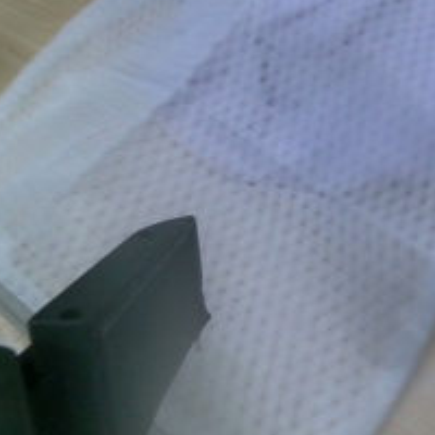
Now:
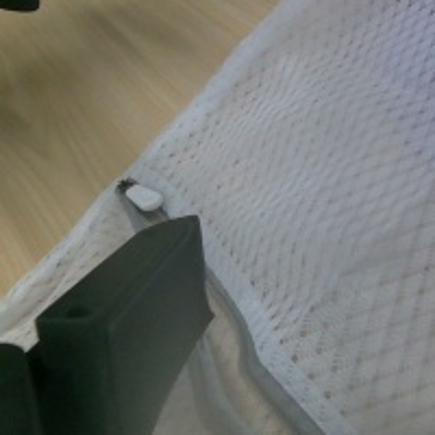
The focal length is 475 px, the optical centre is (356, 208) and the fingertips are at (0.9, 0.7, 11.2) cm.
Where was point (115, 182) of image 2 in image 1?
out of view
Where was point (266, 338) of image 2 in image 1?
[4, 260]
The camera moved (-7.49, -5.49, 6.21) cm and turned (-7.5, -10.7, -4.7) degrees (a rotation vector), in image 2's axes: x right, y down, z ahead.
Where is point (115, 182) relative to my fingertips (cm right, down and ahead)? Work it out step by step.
Same point in image 1: out of view, so can't triangulate
Depth ≈ 23.0 cm
Right of the camera = (x - centre x) · depth / focal length = (115 - 356) · 23.0 / 475 = -11.7 cm
Down from the camera = (y - centre y) · depth / focal length = (182 - 208) · 23.0 / 475 = -1.3 cm
From the fingertips = (right, down, depth) - fingertips = (-11.7, -1.3, 23.0) - (0.9, 0.7, 11.2) = (-12.6, -2.0, 11.8) cm
Between the fingers? no
